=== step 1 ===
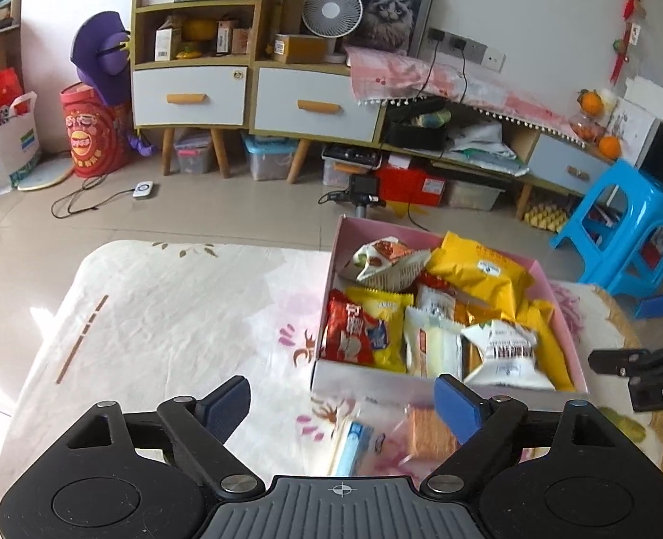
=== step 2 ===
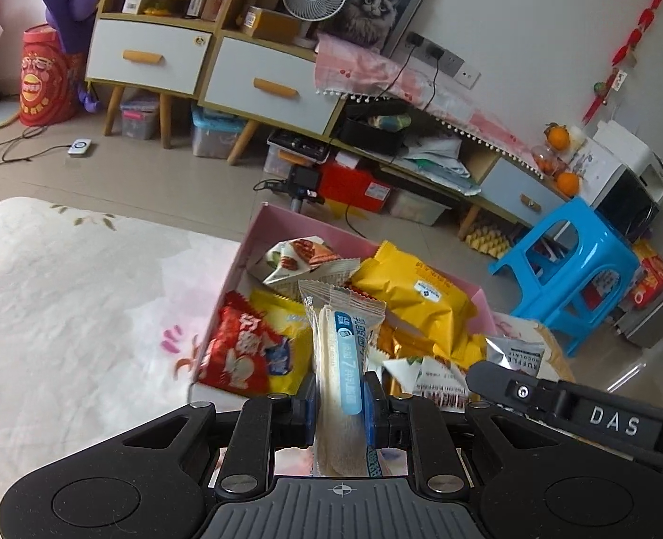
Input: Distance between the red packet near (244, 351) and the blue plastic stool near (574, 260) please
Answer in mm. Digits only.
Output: 1079
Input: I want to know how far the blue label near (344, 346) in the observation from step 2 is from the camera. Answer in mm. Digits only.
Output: 144
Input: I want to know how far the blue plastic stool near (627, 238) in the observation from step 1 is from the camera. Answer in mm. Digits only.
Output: 803
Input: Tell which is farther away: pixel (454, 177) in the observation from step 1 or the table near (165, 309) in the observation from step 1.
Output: pixel (454, 177) in the observation from step 1
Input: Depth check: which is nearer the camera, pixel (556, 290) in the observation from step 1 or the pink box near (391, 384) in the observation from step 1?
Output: pink box near (391, 384) in the observation from step 1
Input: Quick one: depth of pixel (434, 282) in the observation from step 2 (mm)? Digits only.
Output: 289
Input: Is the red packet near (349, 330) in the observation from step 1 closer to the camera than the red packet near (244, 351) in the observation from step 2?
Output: no
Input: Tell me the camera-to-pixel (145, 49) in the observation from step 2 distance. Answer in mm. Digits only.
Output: 719
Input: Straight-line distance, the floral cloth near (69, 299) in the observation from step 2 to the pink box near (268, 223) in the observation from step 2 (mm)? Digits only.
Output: 190
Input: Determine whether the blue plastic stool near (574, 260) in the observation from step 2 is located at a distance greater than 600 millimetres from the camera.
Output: yes
